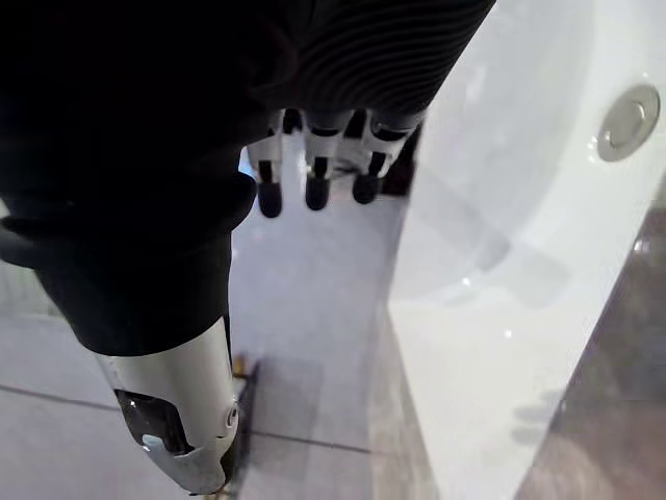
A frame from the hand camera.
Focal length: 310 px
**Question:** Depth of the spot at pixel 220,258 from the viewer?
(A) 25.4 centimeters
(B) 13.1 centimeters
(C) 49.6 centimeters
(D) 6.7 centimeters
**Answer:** D

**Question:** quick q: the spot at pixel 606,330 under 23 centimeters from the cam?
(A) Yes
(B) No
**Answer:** A

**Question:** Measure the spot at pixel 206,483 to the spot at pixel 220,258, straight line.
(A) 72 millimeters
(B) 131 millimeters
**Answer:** A

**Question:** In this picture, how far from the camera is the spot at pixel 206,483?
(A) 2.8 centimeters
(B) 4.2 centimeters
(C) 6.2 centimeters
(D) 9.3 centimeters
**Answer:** D

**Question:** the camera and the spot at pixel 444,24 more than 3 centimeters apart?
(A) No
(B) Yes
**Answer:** B

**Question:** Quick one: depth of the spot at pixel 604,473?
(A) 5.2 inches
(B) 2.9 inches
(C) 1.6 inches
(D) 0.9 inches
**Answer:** A

